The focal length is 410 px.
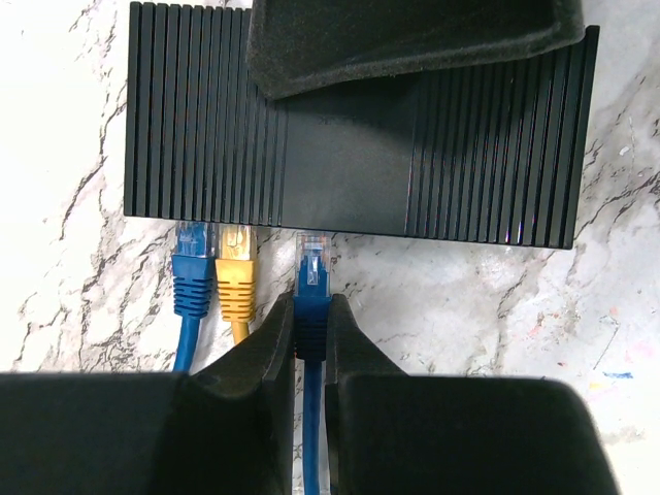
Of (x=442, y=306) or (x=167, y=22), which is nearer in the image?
(x=167, y=22)

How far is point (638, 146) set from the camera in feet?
0.469

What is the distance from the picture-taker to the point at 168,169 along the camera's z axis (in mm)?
123

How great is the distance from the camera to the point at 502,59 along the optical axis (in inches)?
2.78

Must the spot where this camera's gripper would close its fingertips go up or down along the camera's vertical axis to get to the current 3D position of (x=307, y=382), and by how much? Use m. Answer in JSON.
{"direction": "down", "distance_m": 0.019}

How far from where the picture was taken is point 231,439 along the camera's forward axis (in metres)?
0.050

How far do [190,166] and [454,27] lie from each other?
83 millimetres

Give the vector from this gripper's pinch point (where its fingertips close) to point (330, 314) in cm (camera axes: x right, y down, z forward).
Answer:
(0.6, 0.0, -2.7)

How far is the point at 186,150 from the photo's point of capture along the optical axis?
0.406ft

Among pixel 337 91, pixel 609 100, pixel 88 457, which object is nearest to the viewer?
pixel 88 457

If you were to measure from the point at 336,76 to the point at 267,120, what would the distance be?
1.20 inches

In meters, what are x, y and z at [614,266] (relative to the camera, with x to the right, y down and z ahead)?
(0.103, 0.005, 0.147)

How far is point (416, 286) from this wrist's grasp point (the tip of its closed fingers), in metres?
0.038

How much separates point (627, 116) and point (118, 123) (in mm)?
187

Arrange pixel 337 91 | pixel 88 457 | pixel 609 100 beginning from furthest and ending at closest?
pixel 609 100
pixel 337 91
pixel 88 457

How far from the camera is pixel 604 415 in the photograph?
15.2cm

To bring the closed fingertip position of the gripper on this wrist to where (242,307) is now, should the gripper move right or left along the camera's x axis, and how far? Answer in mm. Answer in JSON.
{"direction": "left", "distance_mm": 25}

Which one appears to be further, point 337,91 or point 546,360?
point 546,360

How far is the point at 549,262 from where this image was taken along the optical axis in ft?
0.485

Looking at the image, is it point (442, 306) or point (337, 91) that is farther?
point (442, 306)

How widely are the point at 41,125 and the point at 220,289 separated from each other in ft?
0.318

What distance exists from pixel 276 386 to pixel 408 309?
9.1cm

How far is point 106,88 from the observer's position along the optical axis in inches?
5.95

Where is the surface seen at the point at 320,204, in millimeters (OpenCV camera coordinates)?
(-4, -15, 124)

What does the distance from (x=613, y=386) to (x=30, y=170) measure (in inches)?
9.37

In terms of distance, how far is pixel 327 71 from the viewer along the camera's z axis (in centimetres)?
10.0

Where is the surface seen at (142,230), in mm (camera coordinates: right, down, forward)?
(-73, -9, 155)
